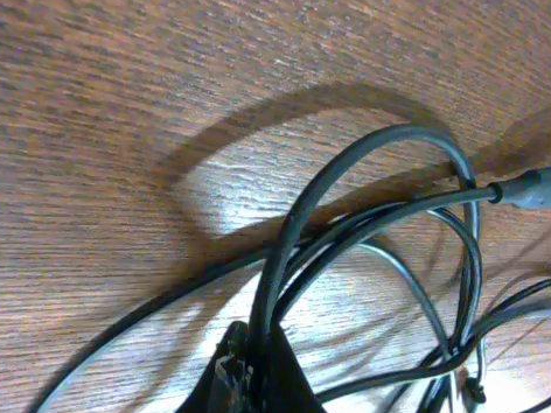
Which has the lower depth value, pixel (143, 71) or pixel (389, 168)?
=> Pixel (143, 71).
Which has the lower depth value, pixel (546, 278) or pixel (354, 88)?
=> Pixel (354, 88).
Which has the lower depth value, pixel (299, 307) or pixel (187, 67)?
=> Pixel (187, 67).
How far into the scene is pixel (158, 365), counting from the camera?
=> The depth is 10.4 cm.
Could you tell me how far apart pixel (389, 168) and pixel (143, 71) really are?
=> roughly 6.9 cm
